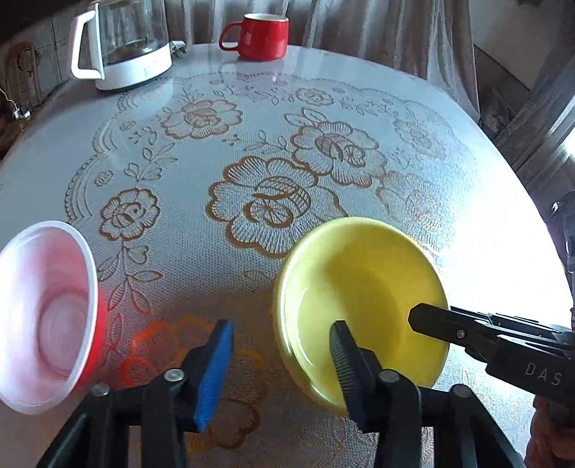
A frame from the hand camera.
The spot at (259,173) and the round table at (74,142) sit about 9.8 inches from each other.
The round table at (74,142) appears at a camera distance of 8.8 inches.
Between the spot at (259,173) and the spot at (72,249), the lens is nearest to the spot at (72,249).
The distance of the spot at (314,40) from the spot at (72,249) is about 67.0 inches.
Of the two, the spot at (314,40) and the spot at (310,201), the one nearest the camera is the spot at (310,201).
